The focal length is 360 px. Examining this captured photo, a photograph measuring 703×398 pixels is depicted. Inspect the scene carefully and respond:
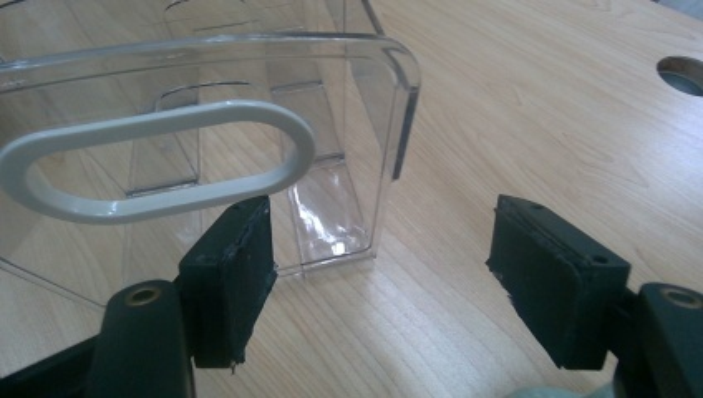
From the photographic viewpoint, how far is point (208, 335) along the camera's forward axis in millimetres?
69

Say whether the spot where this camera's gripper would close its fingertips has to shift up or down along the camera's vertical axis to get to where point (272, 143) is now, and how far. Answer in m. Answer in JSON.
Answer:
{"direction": "up", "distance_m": 0.046}

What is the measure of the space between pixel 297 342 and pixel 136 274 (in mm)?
102

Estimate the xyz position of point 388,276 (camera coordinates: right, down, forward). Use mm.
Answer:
(21, 44, 204)

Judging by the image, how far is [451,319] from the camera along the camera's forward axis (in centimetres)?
19.1

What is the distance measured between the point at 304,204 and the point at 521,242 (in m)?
0.160

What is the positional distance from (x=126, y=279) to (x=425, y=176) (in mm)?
191

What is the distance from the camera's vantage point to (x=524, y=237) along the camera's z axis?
83 millimetres

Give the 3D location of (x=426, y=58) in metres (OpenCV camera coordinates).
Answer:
(0.064, -0.118, 0.304)

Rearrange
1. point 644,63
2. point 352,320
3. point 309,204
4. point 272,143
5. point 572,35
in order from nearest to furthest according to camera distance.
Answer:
point 352,320 → point 309,204 → point 272,143 → point 644,63 → point 572,35

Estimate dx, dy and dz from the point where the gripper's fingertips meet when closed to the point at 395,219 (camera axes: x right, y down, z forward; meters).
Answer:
(0.019, 0.007, 0.111)

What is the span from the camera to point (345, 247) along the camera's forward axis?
0.699ft

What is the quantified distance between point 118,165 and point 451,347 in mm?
242

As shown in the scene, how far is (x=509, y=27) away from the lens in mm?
328

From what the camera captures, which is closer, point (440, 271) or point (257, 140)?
point (440, 271)

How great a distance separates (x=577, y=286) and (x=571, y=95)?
0.269m

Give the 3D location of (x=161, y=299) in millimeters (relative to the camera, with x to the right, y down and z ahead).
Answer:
(-33, 18, 63)

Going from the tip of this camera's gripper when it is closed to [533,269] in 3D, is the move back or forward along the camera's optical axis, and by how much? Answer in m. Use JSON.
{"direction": "back", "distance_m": 0.032}

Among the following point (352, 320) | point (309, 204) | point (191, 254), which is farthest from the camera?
point (309, 204)

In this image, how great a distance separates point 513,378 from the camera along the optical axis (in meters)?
0.176

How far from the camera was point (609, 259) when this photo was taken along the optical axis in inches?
2.66

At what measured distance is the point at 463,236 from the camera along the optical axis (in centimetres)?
21.7

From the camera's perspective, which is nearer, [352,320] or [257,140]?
[352,320]

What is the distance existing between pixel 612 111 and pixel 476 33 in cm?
12.9

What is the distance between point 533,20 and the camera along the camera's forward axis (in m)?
0.333

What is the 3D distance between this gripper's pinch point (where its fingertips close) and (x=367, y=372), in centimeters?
10.3
